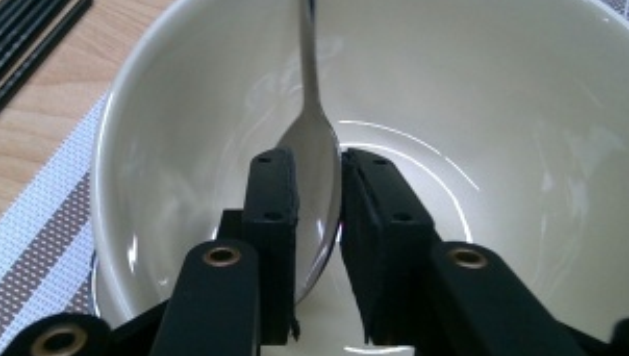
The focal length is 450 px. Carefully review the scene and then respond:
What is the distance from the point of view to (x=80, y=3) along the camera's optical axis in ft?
0.595

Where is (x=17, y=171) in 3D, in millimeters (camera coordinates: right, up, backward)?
(-103, 2, -148)

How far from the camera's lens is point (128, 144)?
0.287ft

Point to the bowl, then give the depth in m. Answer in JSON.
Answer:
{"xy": [507, 80], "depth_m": 0.128}

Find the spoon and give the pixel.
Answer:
[313, 146]

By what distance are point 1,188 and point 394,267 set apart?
0.455ft

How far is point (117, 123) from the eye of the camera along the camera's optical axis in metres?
0.083

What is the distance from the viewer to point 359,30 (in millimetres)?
127

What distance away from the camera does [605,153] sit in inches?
4.52

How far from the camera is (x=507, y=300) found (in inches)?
2.45

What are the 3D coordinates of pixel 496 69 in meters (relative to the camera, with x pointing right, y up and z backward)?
(0.050, 0.030, -0.128)

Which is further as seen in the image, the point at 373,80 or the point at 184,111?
the point at 373,80

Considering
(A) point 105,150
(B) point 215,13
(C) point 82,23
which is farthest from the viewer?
(C) point 82,23

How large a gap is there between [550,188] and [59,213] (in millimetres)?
150

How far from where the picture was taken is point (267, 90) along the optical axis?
127 millimetres

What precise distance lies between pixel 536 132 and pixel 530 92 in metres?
0.011

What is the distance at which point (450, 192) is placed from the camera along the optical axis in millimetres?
155

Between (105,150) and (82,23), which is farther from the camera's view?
(82,23)

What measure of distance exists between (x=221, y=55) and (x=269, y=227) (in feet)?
0.182
